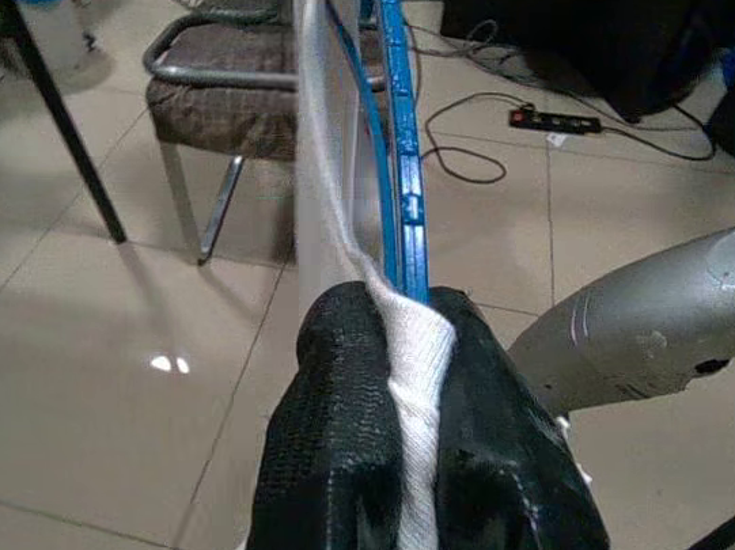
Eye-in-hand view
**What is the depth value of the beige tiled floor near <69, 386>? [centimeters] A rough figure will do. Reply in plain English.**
Somewhere near 88 cm.

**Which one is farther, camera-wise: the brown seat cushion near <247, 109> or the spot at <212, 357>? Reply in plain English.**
The spot at <212, 357> is farther.

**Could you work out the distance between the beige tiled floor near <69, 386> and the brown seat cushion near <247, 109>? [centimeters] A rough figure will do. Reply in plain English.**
Around 54 cm, point to point.

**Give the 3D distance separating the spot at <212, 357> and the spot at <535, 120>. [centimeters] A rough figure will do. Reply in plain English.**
Close to 97 cm.

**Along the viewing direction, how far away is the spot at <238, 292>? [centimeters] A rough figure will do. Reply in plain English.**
Around 102 cm.

